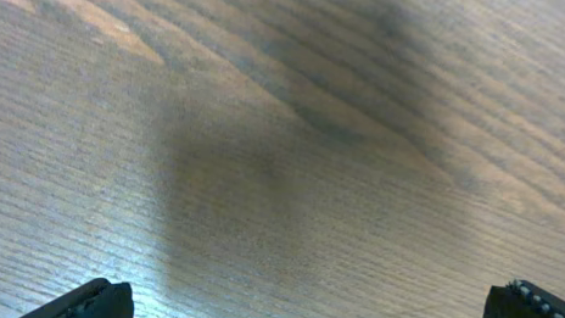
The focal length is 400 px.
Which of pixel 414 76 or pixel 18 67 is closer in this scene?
pixel 18 67

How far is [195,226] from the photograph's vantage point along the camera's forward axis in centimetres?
18.4

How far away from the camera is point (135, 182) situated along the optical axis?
183 millimetres

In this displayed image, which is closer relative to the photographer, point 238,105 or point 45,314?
point 45,314

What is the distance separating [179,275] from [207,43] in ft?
0.367

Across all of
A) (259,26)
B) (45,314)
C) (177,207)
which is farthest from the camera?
(259,26)

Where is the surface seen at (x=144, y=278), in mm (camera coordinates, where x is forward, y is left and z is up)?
(177, 60, -52)

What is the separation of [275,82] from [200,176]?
0.060 meters

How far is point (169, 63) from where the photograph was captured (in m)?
0.195

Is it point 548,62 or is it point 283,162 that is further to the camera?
point 548,62

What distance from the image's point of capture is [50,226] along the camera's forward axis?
175 millimetres

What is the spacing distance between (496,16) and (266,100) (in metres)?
0.151

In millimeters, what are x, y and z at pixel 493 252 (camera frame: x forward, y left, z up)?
(204, -114, -51)

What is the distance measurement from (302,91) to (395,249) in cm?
9.3

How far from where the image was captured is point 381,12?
21.8 cm

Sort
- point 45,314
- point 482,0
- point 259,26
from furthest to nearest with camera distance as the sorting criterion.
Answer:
point 482,0 → point 259,26 → point 45,314

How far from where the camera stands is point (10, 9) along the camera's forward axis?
18.8 centimetres

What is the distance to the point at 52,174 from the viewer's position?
17.9cm

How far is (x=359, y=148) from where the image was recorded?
0.203 metres

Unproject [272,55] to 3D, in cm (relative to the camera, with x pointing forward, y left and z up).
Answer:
(20.4, 0.5, 5.3)

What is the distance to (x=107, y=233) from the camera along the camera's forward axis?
17.8 centimetres

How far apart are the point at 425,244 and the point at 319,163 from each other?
0.227 feet

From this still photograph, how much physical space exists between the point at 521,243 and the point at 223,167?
0.546 ft
